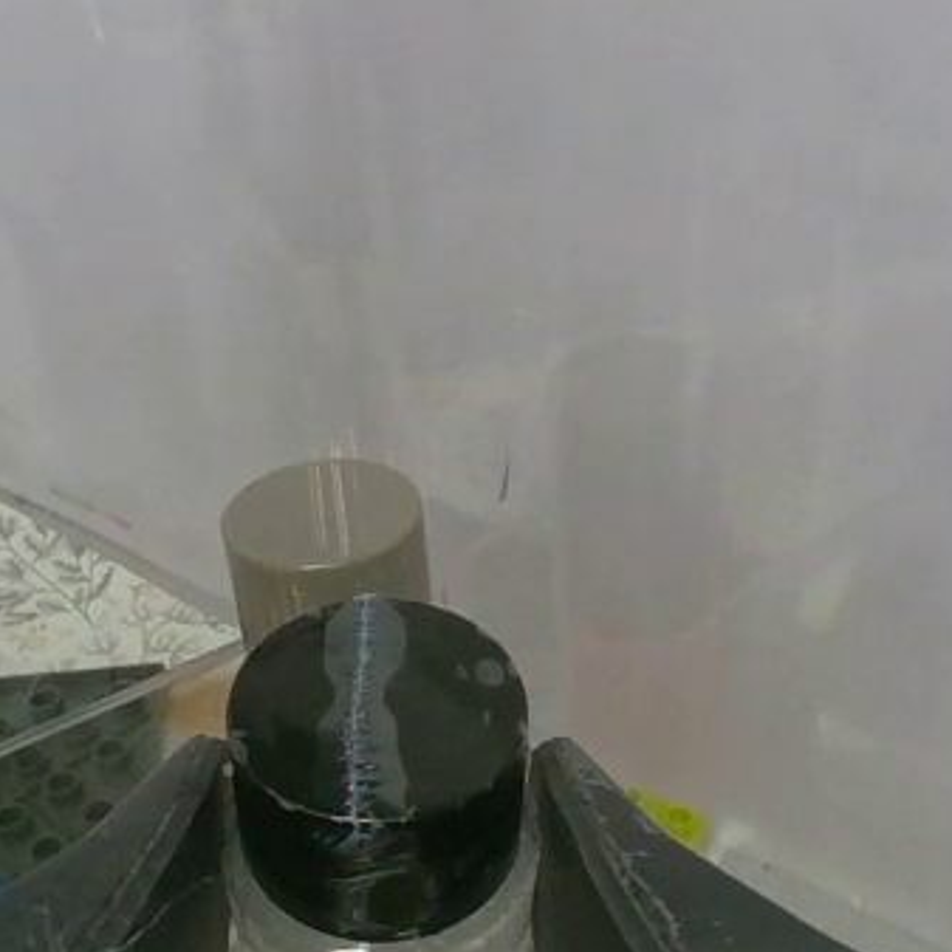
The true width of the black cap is 2.8 centimetres.
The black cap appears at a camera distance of 12.1 centimetres.
